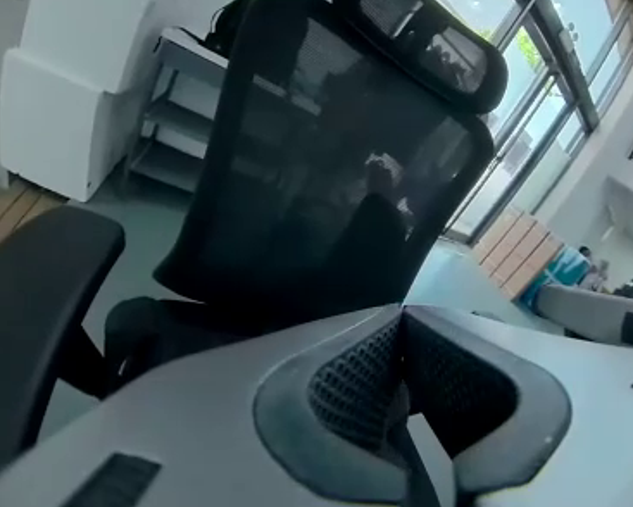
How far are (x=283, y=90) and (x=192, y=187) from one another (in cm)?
103.9

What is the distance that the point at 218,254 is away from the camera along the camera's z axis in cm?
44.4

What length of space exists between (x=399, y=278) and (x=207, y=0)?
143.9 centimetres

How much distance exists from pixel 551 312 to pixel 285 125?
1.279 ft

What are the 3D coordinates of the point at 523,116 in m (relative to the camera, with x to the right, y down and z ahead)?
(2.083, -1.342, 1.841)

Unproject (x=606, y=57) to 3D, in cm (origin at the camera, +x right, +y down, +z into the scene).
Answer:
(355.9, -231.2, 129.6)

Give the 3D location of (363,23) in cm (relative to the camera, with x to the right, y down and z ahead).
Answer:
(4.8, -34.4, 29.4)

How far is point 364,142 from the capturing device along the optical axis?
1.304 ft

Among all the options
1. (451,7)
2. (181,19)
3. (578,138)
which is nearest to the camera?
(181,19)

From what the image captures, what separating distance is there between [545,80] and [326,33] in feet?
9.650

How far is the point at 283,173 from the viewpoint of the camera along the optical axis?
0.400m

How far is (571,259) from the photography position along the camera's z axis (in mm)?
2023

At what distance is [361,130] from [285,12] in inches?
8.54

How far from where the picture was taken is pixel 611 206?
333.3 centimetres

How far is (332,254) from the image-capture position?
1.578ft

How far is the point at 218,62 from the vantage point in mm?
827

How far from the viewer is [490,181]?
8.026 ft

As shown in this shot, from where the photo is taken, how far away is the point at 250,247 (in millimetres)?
450

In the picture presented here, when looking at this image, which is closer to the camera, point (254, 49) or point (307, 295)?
point (254, 49)

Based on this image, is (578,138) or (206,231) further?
(578,138)

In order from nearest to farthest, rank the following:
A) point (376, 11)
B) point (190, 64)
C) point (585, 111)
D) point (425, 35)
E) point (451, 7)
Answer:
point (376, 11) < point (425, 35) < point (190, 64) < point (451, 7) < point (585, 111)

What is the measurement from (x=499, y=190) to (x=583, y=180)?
164.0 centimetres

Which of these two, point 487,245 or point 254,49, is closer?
point 254,49
